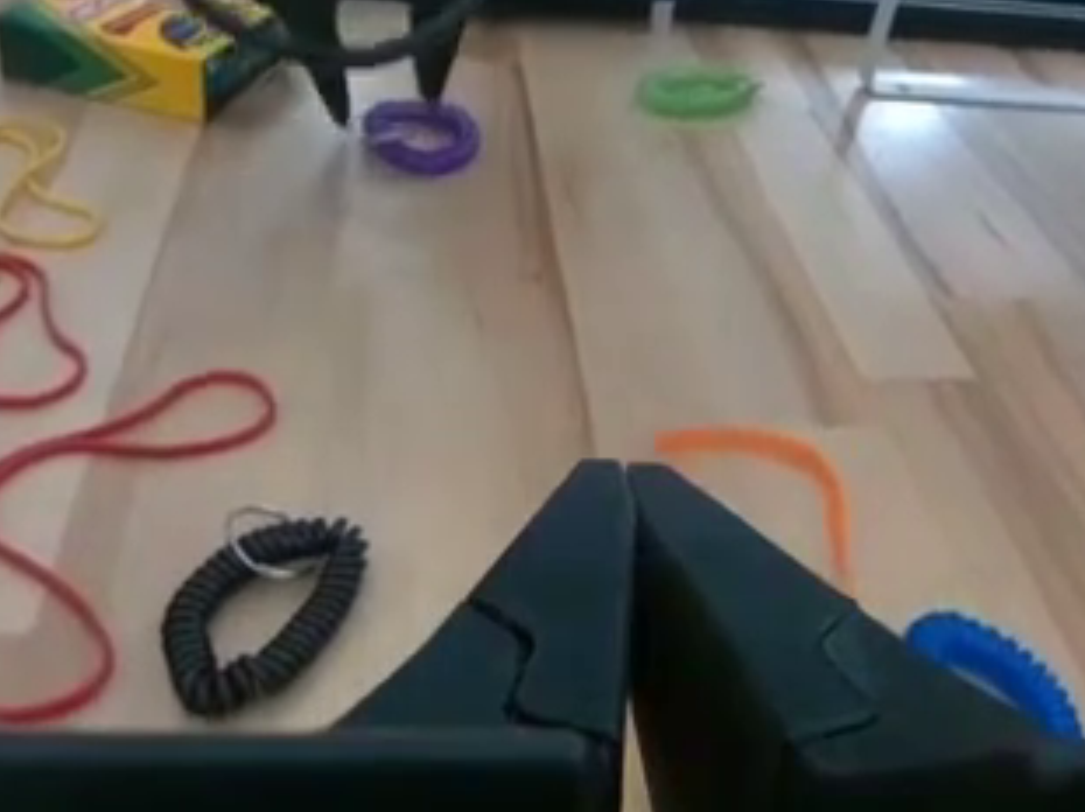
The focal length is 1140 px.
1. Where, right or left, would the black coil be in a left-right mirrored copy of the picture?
right
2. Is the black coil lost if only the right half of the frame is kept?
yes
